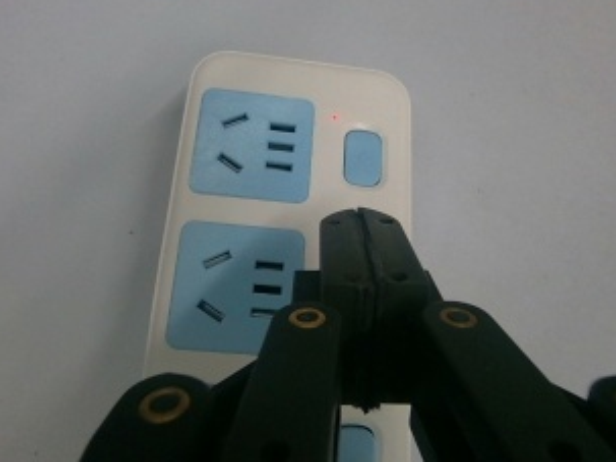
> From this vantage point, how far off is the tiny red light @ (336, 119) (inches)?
5.5 inches
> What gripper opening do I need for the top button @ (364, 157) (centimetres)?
1.2 centimetres
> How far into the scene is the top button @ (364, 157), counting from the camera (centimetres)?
13.8 centimetres
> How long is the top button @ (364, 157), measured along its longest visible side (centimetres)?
1.8 centimetres
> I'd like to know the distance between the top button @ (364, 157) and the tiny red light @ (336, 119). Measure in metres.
0.015 metres
